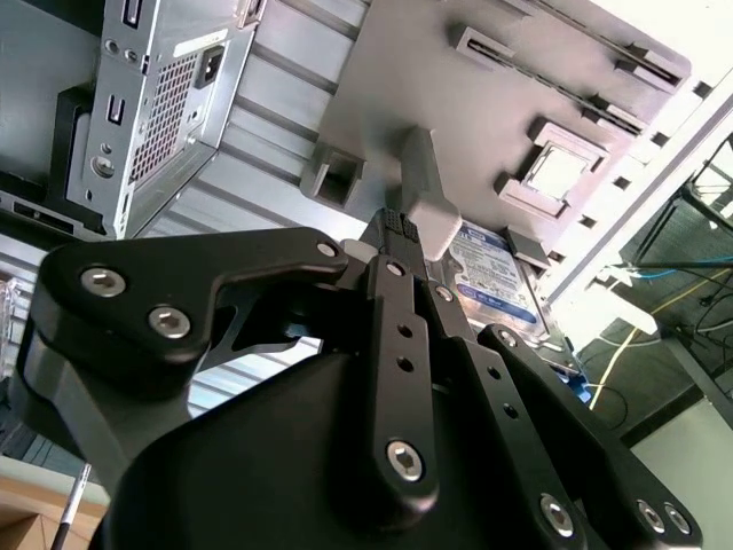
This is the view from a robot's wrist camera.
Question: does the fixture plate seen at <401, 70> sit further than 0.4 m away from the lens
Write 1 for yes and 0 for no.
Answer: 0

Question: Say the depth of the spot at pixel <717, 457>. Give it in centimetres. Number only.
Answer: 147.3

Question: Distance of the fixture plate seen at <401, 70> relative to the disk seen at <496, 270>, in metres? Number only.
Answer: 0.157

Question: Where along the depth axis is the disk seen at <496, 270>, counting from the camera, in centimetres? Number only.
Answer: 32.2

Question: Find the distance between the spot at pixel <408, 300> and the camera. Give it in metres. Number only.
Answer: 0.113

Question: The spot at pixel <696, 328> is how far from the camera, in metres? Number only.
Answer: 1.460

